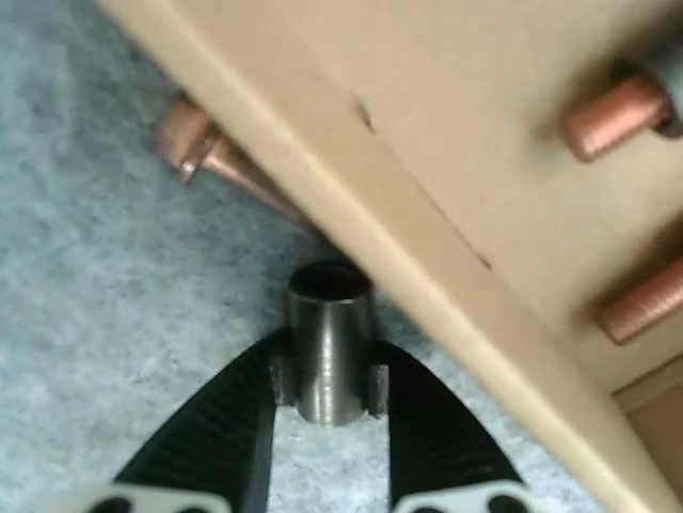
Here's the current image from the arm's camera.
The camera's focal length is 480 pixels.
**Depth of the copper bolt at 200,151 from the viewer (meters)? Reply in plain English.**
It's 0.083 m away.

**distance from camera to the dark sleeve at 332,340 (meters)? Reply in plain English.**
Somewhere near 0.099 m.

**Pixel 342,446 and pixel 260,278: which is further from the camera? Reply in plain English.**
I think pixel 342,446.

